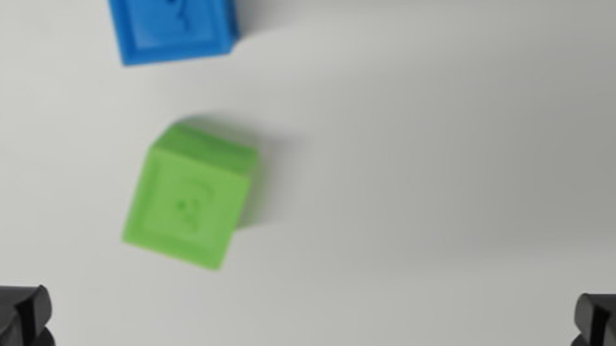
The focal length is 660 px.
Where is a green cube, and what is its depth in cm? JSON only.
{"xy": [193, 184], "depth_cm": 33.9}
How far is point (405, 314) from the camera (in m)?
0.414
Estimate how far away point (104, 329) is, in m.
0.415
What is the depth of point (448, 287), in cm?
41.0
